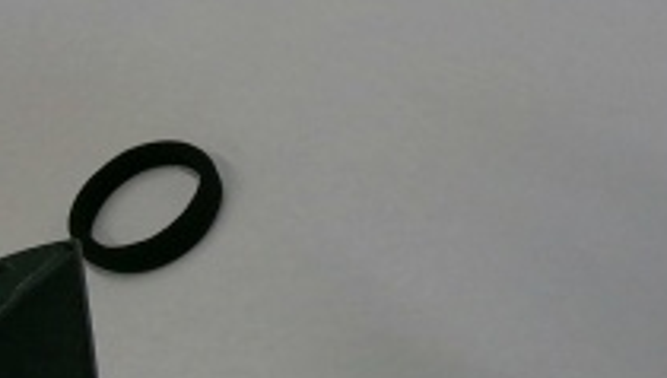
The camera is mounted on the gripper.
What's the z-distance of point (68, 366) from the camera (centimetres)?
8.6 cm.
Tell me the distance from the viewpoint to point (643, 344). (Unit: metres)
0.149 m.
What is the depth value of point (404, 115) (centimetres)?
21.6 cm.
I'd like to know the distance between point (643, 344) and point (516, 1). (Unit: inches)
5.5 in.
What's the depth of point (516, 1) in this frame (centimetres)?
24.4 cm.
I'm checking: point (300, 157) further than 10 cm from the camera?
Yep.
